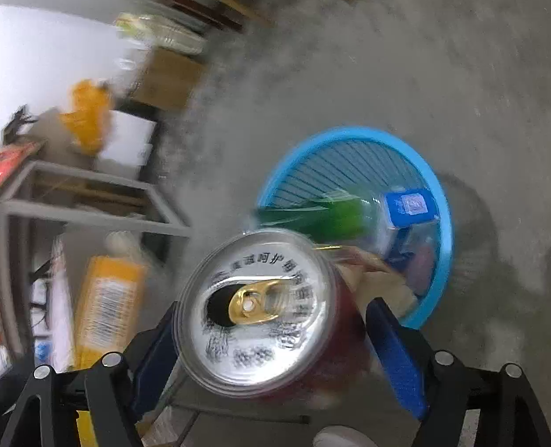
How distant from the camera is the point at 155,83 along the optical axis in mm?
1037

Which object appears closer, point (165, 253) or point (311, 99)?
point (311, 99)

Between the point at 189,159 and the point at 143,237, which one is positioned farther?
the point at 143,237

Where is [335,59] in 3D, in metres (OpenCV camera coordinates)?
(0.148, -0.407, 0.575)

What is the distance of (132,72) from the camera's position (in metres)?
0.995

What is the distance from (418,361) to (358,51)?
65.7cm

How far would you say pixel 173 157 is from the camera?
1.193 metres

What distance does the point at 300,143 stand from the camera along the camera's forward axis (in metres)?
0.624

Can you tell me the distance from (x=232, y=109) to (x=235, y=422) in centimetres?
100.5

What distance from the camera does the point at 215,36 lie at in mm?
1148

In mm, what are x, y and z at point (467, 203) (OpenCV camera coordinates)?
(296, -35, 344)

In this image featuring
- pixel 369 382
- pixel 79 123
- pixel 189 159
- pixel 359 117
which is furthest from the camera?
pixel 79 123

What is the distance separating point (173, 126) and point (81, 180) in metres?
0.637

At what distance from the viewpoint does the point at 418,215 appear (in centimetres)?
19.3

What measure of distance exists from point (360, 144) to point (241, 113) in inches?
25.68

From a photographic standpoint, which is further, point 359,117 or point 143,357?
point 359,117

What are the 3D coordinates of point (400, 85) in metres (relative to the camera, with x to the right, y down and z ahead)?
(0.244, -0.274, 0.446)

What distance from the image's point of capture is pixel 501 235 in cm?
29.8

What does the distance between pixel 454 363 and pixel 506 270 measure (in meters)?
0.356

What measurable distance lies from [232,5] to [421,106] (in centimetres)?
71.9

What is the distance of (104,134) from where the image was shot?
126.4 centimetres

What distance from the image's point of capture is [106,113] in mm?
1245

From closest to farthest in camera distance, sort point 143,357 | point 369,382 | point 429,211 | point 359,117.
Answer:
point 143,357, point 429,211, point 369,382, point 359,117
